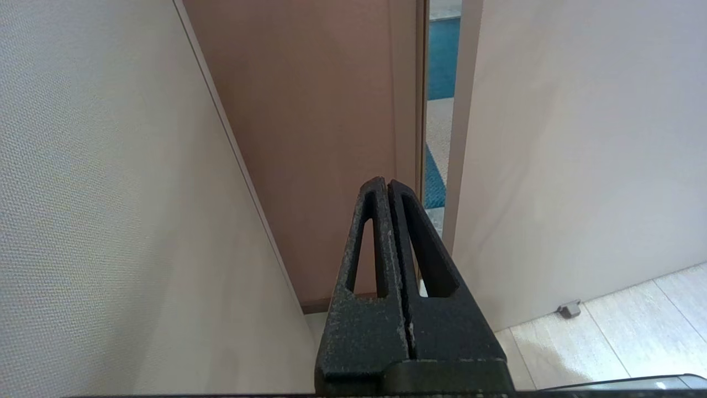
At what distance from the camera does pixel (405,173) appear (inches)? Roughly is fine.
About 31 in.
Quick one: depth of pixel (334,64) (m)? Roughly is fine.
0.62 m, roughly.
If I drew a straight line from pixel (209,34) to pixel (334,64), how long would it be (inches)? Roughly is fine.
Roughly 8 in.
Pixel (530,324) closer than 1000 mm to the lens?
Yes
